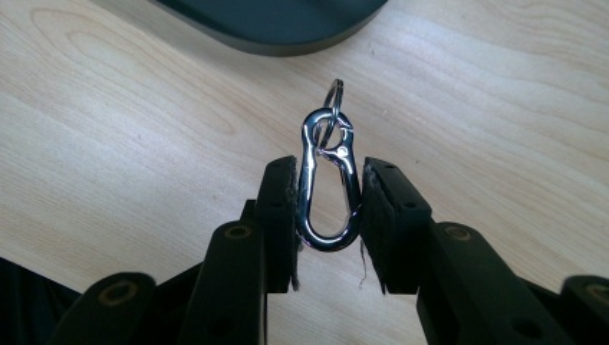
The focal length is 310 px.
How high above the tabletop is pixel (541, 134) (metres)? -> 0.000
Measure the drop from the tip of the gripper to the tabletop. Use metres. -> 0.076
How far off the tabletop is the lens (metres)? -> 0.186
